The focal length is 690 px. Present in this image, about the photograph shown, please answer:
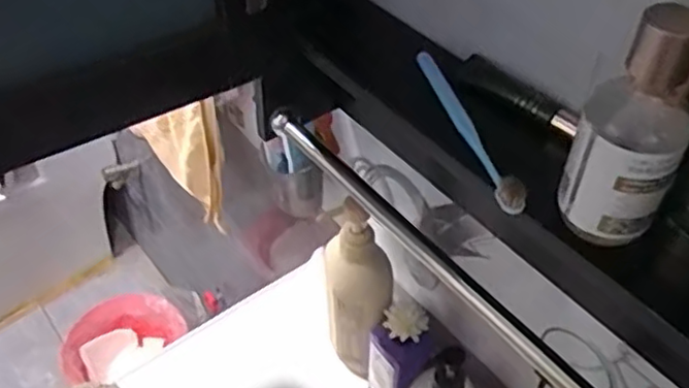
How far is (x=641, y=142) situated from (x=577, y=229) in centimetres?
7.7

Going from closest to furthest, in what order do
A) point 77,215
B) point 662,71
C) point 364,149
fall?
1. point 662,71
2. point 364,149
3. point 77,215

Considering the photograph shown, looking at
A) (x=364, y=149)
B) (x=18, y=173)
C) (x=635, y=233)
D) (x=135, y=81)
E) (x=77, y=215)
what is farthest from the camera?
(x=77, y=215)

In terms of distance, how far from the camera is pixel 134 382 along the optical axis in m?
0.834

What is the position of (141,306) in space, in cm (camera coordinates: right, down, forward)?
(-43.0, 23.9, 148.0)

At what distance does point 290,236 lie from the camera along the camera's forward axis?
5.782 feet

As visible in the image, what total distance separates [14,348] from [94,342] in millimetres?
340

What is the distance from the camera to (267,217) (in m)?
1.714

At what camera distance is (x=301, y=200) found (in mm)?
812

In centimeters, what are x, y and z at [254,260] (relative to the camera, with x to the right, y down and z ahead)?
(-23.6, 17.3, 181.6)

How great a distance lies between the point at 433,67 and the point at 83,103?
267 millimetres

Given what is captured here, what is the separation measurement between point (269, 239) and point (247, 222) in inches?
3.31

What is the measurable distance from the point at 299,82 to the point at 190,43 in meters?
0.144

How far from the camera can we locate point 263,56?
1.904 ft

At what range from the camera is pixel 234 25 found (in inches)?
20.98

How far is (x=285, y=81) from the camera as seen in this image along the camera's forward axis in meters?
0.623

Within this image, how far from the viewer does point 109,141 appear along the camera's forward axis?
4.755 ft

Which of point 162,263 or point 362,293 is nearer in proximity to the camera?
point 362,293

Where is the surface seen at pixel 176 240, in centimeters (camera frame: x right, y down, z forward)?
(-43.9, 12.2, 182.1)

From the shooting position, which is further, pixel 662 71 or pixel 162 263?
pixel 162 263

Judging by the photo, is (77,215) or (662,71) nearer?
(662,71)

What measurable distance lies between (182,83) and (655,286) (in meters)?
0.365

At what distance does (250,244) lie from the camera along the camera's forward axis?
177.5 cm
